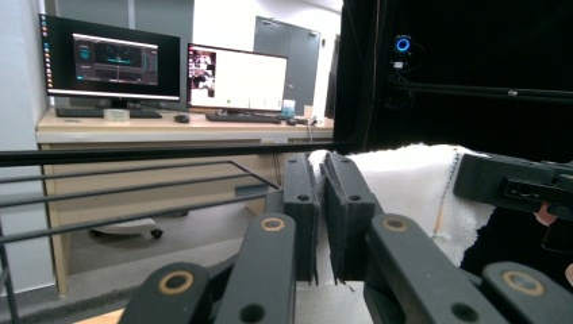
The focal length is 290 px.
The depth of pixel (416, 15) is 54.5 inches.
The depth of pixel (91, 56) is 56.0 inches.
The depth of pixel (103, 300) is 50.0 inches.
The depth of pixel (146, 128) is 49.7 inches.
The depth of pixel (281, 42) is 197.1 inches.
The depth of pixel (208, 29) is 166.1 inches.
